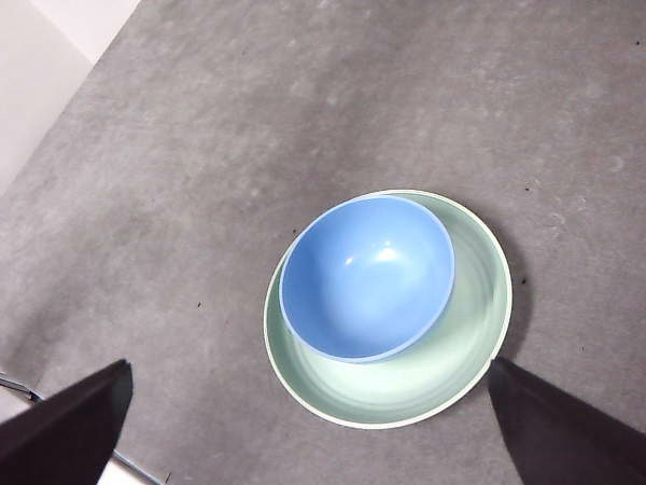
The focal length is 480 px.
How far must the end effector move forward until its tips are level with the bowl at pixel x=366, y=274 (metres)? Estimated 0.281 m.
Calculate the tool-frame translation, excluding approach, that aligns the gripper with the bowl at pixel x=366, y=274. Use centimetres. Move the gripper 4.8 cm right and 9.3 cm down.
